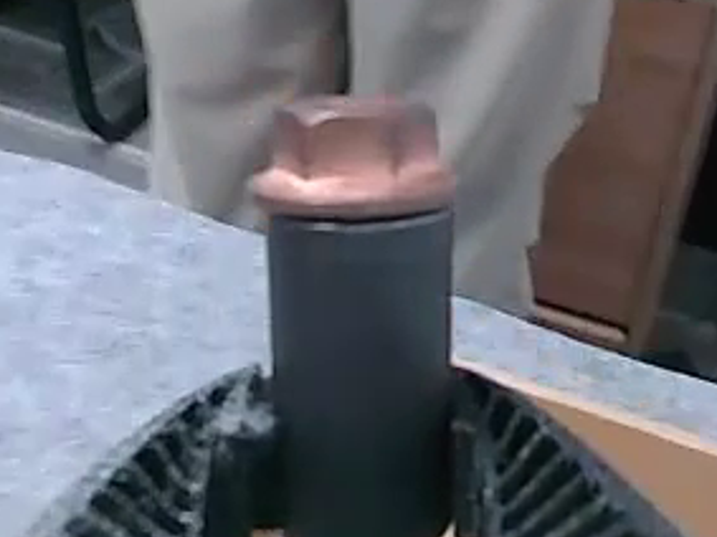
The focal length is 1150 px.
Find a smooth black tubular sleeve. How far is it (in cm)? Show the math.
Location: (358, 284)
Opposite edges: (271, 390), (451, 384)
Size in the image = √((451 − 271)² + (390 − 384)²) = 180 px
True size ≈ 1.9 cm
Distance = focal length × true size / size in the image = 1150 × 1.9 / 180 = 12.1 cm
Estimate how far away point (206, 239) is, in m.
0.461
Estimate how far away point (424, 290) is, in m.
0.118
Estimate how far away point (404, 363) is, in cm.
11.9
